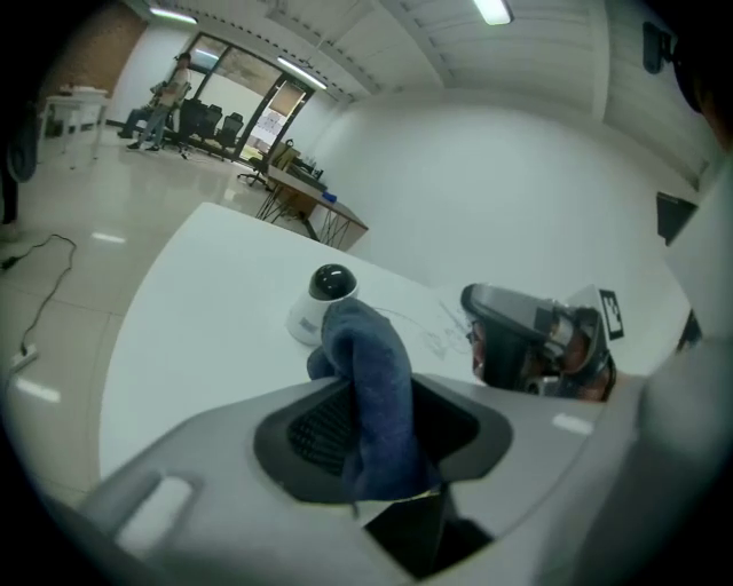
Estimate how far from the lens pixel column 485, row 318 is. Around 0.128 m.
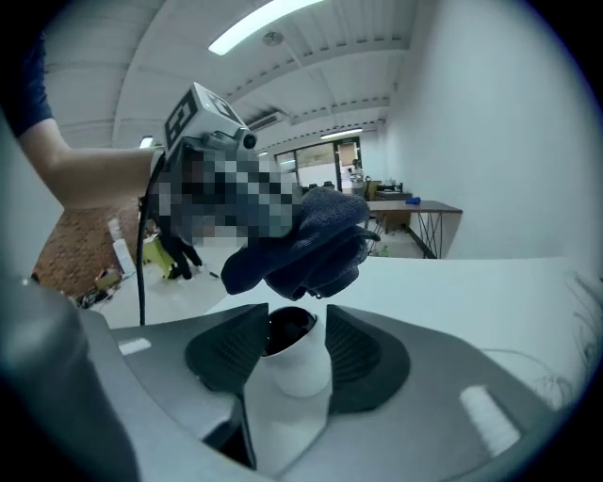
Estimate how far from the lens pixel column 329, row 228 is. Around 0.116 m.
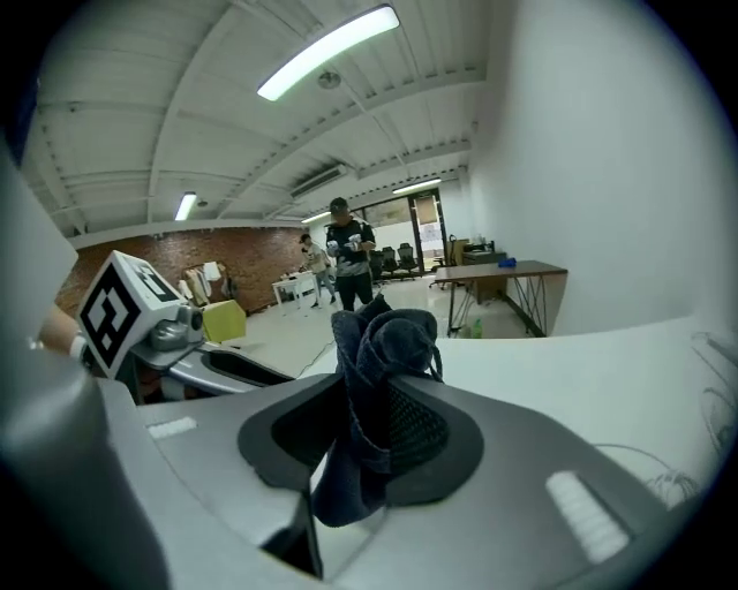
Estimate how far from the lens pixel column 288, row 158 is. Around 2.178 m.
